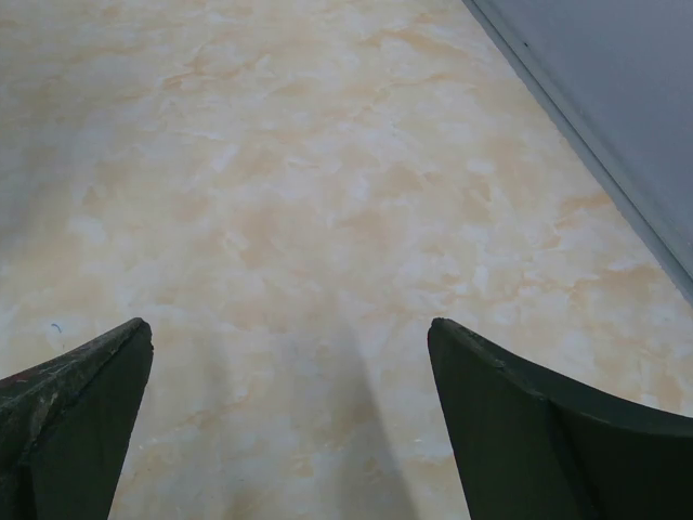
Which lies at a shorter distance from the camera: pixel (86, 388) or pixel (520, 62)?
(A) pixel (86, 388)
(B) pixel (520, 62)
(A)
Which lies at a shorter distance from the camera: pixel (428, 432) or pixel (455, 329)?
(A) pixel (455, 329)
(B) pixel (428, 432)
(A)
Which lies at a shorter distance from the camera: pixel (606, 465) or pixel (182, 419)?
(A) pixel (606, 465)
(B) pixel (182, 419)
(A)
